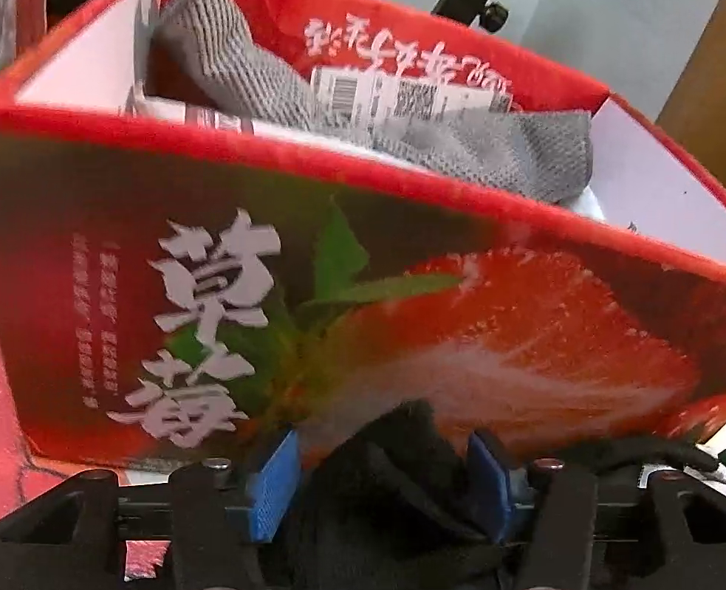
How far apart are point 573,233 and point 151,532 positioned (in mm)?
115

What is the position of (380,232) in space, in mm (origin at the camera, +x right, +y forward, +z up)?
(4, 123, 14)

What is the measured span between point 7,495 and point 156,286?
0.11 meters

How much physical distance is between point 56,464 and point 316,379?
10.5 centimetres

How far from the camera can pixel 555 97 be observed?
1.124 ft

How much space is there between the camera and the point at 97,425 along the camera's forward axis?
157 mm

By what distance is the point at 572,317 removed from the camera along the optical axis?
15.1 centimetres

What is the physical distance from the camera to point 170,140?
0.333 feet

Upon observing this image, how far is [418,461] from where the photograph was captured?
0.16 m

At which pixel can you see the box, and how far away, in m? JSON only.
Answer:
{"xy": [317, 291], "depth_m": 0.132}

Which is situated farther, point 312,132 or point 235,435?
point 312,132

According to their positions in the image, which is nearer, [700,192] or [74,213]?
[74,213]

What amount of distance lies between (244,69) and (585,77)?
0.756 feet

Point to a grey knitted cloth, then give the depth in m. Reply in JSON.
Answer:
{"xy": [244, 69], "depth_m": 0.247}

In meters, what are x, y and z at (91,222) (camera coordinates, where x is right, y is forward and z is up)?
(-0.059, 0.110, 0.016)

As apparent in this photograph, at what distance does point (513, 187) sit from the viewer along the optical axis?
32.0 cm

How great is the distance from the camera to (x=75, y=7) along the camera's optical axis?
2.307ft

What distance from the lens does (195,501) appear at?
85 mm
